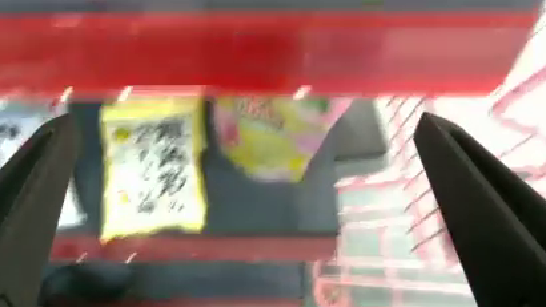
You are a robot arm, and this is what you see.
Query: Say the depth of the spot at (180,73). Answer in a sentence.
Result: In this image, the depth of the spot at (180,73) is roughly 197 millimetres.
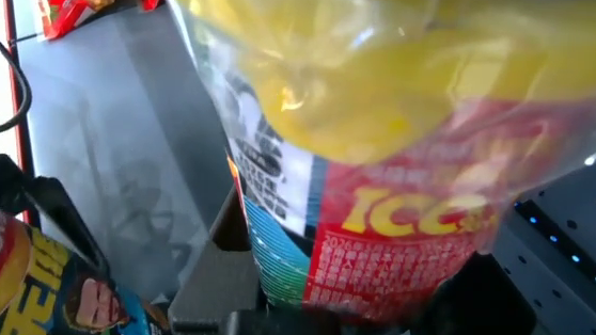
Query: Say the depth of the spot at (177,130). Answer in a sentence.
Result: In this image, the depth of the spot at (177,130) is roughly 352 millimetres.
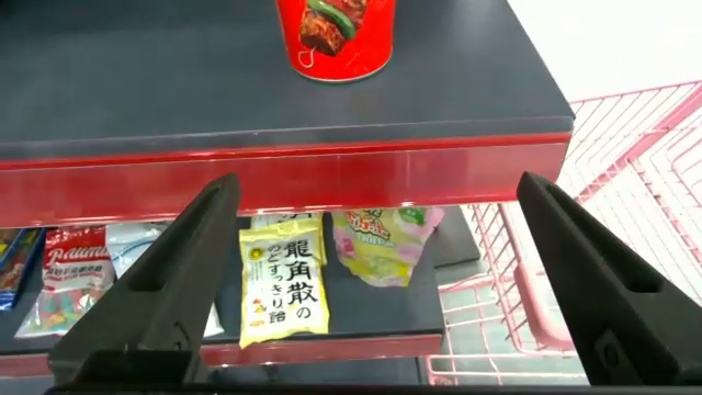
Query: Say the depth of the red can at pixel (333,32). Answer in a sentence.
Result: In this image, the depth of the red can at pixel (333,32) is roughly 184 millimetres.
